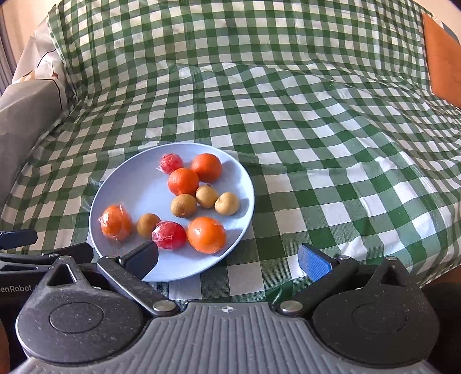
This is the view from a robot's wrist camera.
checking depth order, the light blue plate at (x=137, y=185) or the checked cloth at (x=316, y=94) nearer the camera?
The light blue plate
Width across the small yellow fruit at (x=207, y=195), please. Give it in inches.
1in
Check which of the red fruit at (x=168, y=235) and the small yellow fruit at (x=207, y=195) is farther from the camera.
The small yellow fruit
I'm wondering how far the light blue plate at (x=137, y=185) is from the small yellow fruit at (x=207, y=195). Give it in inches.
4in
